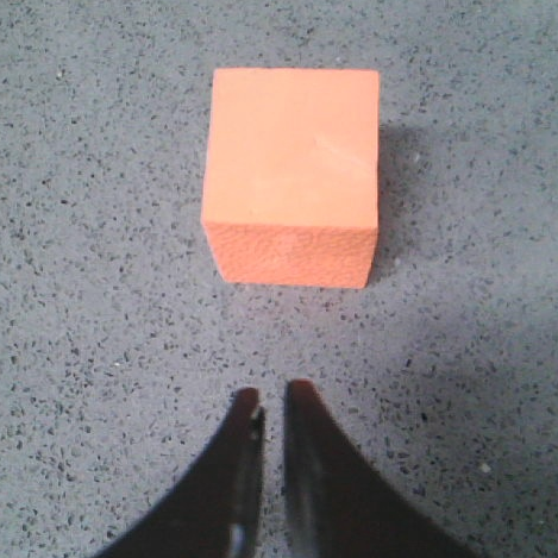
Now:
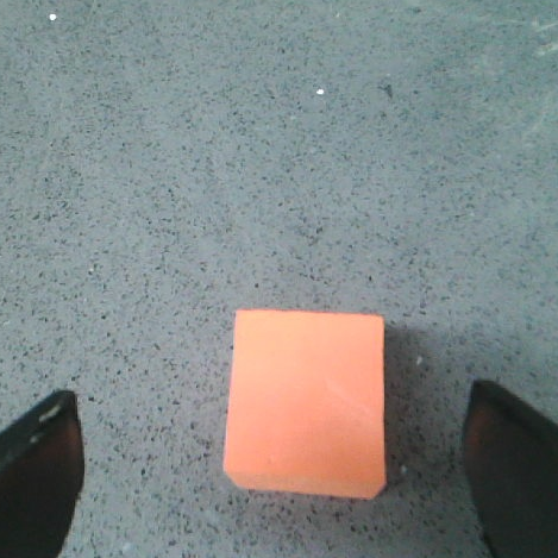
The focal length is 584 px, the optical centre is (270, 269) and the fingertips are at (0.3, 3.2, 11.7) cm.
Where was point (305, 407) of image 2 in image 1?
[290, 160]
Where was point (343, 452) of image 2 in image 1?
[332, 202]
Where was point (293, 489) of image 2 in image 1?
[279, 276]
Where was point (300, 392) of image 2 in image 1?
[285, 146]
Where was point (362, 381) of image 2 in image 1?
[354, 134]
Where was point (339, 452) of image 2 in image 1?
[328, 202]
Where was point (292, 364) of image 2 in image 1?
[276, 120]
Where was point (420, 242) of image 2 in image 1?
[422, 40]
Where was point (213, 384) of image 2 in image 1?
[194, 186]
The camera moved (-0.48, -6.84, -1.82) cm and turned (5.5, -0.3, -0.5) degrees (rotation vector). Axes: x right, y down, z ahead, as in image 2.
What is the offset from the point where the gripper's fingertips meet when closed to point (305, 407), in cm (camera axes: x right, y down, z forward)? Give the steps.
In image 1: (290, 160)
Lens distortion: small
Corrected for the turn = (290, 160) rotated by (-5.5, 0.3, 0.5) degrees = (293, 217)
Shift in y = 217 - 407 = -190 px
Pixels from centre = 217 - 269 = -52 px
Depth = (focal length × move down - pixels from centre × move ahead) / shift = (584 × (-6.84) - (-52) × (-1.82)) / (-190) = (-3994.56 - 94.64) / (-190) = -4089.2 / (-190) = 21.5 cm
Right of the camera = (x - centre x) × depth / focal length = (305 - 270) × 21.5 / 584 = 1.3 cm
Down from the camera = (y - centre y) × depth / focal length = (407 - 269) × 21.5 / 584 = 5.1 cm
Offset = (right, down, depth) - fingertips = (1.3, 5.1, 21.5) - (0.3, 3.2, 11.7) = (1.0, 1.9, 9.8) cm
Between the fingers? no
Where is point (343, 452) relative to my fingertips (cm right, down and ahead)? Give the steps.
In image 1: (332, 202)
Lens distortion: small
Corrected for the turn = (332, 202) rotated by (-5.5, 0.3, 0.5) degrees = (335, 259)
Shift in y = 259 - 452 = -193 px
Pixels from centre = 259 - 269 = -10 px
Depth = (focal length × move down - pixels from centre × move ahead) / shift = (584 × (-6.84) - (-10) × (-1.82)) / (-193) = (-3994.56 - 18.2) / (-193) = -4012.76 / (-193) = 20.8 cm
Right of the camera = (x - centre x) × depth / focal length = (343 - 270) × 20.8 / 584 = 2.6 cm
Down from the camera = (y - centre y) × depth / focal length = (452 - 269) × 20.8 / 584 = 6.5 cm
Offset = (right, down, depth) - fingertips = (2.6, 6.5, 20.8) - (0.3, 3.2, 11.7) = (2.3, 3.3, 9.1) cm
Between the fingers? no
